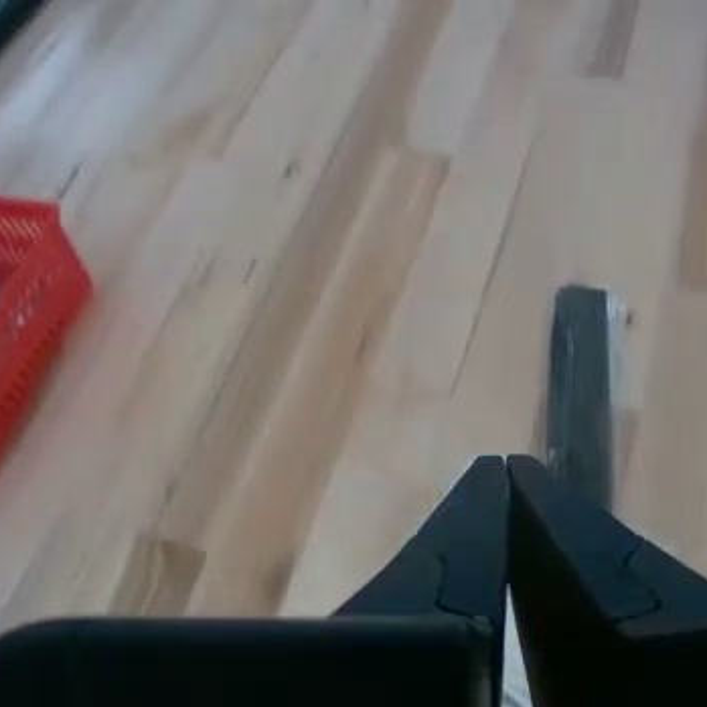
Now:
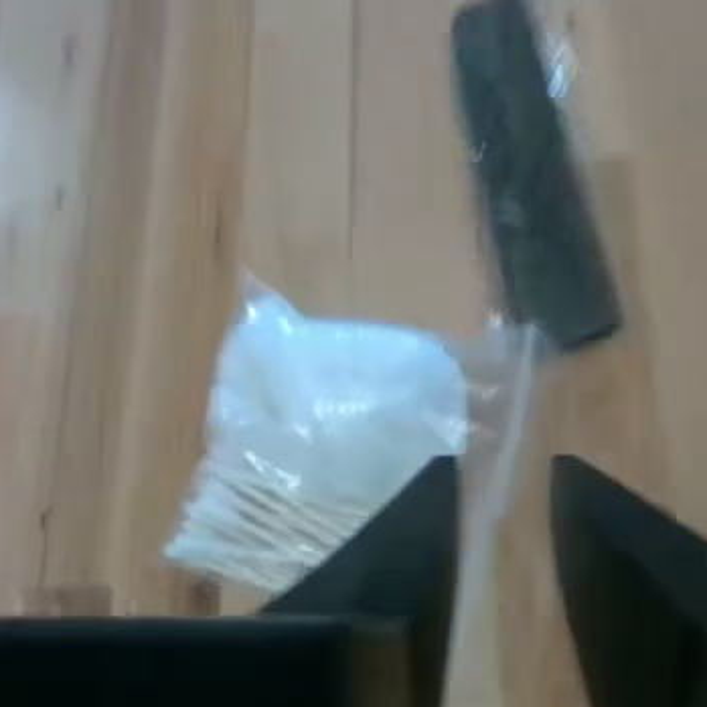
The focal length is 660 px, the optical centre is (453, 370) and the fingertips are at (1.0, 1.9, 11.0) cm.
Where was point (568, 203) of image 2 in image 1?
[597, 428]
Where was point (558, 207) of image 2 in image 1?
[591, 425]
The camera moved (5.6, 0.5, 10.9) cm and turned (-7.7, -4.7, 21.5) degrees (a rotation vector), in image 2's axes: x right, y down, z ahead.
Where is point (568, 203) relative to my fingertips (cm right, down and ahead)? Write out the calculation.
In image 1: (597, 428)
Lens distortion: small
Corrected for the turn = (597, 428) rotated by (7.7, 4.7, -21.5) degrees = (649, 273)
Shift in x = 649 − 568 = 81 px
Pixels from centre = 649 − 453 = 196 px
Depth = (focal length × move right − pixels from centre × move ahead) / shift = (660 × 5.6 − 196 × 10.9) / 81 = (3696 − 2136.4) / 81 = 1559.6 / 81 = 19.3 cm
Right of the camera = (x − centre x) × depth / focal length = (568 − 453) × 19.3 / 660 = 3.4 cm
Down from the camera = (y − centre y) × depth / focal length = (203 − 370) × 19.3 / 660 = -4.9 cm
From the fingertips = (right, down, depth) − fingertips = (3.4, -4.9, 19.3) − (1.0, 1.9, 11.0) = (2.4, -6.8, 8.3) cm
Between the fingers? no
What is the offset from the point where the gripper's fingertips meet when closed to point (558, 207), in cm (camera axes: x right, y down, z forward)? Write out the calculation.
In image 1: (591, 425)
Lens distortion: small
Corrected for the turn = (591, 425) rotated by (7.7, 4.7, -21.5) degrees = (642, 272)
Shift in x = 642 − 558 = 84 px
Pixels from centre = 642 − 453 = 189 px
Depth = (focal length × move right − pixels from centre × move ahead) / shift = (660 × 5.6 − 189 × 10.9) / 84 = (3696 − 2060.1) / 84 = 1635.9 / 84 = 19.5 cm
Right of the camera = (x − centre x) × depth / focal length = (558 − 453) × 19.5 / 660 = 3.1 cm
Down from the camera = (y − centre y) × depth / focal length = (207 − 370) × 19.5 / 660 = -4.8 cm
From the fingertips = (right, down, depth) − fingertips = (3.1, -4.8, 19.5) − (1.0, 1.9, 11.0) = (2.1, -6.7, 8.5) cm
Between the fingers? no
